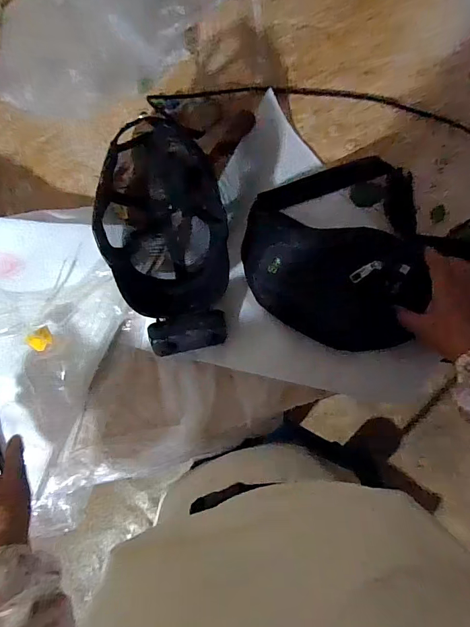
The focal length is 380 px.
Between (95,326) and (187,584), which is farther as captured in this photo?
(95,326)

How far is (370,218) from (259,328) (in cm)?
22.2

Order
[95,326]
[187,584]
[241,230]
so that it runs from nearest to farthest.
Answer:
[187,584] < [95,326] < [241,230]

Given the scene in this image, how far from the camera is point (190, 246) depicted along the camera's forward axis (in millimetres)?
541

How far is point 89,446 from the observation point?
53.9 cm

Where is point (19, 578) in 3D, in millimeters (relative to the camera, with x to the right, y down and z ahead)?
(-216, 265, 362)

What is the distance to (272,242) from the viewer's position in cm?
51.3

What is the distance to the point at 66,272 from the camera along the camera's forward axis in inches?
21.21

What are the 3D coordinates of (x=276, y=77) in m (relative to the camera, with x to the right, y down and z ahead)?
(0.060, -0.353, 0.599)

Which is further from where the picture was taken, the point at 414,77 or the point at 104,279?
the point at 414,77

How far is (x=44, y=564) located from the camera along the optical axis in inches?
15.38

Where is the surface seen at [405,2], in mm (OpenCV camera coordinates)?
(247, -455, 601)

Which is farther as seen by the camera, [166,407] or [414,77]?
[414,77]

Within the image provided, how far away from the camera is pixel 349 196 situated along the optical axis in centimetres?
57.0

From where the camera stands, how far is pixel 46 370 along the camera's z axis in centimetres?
52.4

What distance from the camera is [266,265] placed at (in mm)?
520

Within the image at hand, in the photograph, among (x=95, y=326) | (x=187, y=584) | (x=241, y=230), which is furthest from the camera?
(x=241, y=230)

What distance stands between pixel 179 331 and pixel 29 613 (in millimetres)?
328

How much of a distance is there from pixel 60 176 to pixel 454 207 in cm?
57.9

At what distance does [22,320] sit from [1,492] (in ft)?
0.751

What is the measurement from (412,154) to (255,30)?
11.95 inches

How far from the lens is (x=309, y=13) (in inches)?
24.06

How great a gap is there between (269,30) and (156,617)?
0.733 meters
